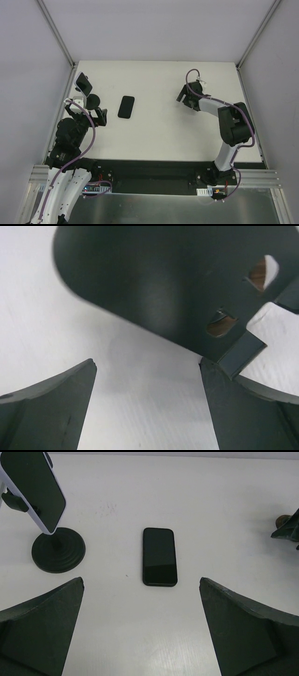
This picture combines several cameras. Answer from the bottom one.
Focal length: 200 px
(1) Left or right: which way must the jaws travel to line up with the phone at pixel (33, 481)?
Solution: Left, judging by the image.
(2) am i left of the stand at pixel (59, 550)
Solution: No
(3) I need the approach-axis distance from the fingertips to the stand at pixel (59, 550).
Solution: 7.9 inches.
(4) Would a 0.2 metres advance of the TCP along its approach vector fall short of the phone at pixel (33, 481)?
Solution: No
